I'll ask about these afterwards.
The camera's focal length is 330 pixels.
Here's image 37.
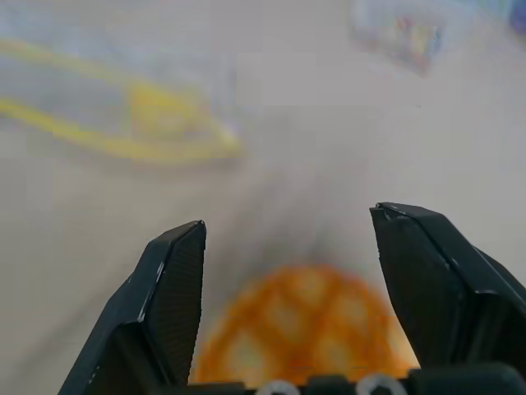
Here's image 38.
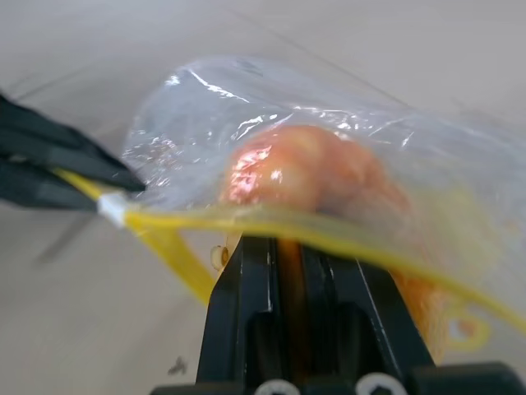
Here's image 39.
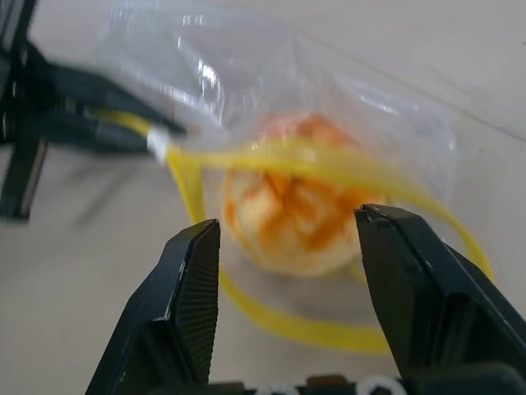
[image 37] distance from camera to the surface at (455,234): 69 millimetres.
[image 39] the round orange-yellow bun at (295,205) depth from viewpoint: 123 millimetres.
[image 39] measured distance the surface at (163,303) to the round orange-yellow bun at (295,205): 72 millimetres.
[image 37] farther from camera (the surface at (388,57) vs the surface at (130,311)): The surface at (388,57).
